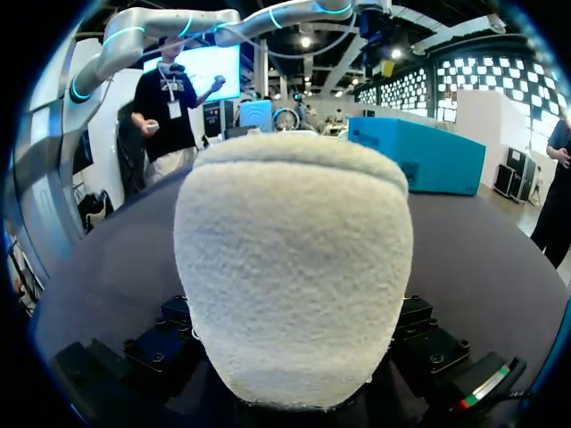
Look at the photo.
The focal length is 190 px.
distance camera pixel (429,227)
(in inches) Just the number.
8.6
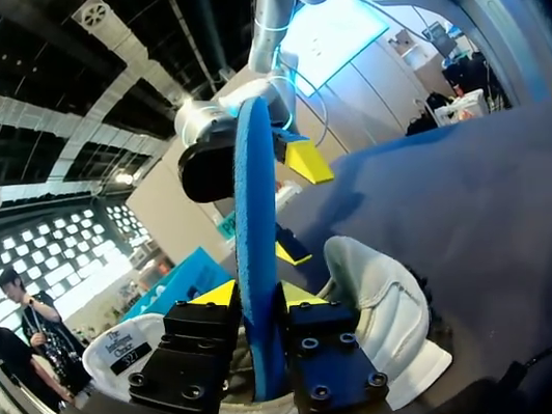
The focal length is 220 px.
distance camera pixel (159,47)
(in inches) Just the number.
143.5
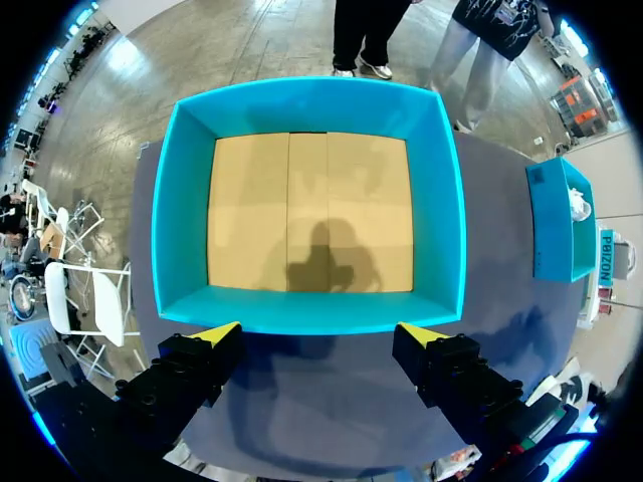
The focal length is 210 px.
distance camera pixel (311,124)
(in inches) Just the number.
12.2
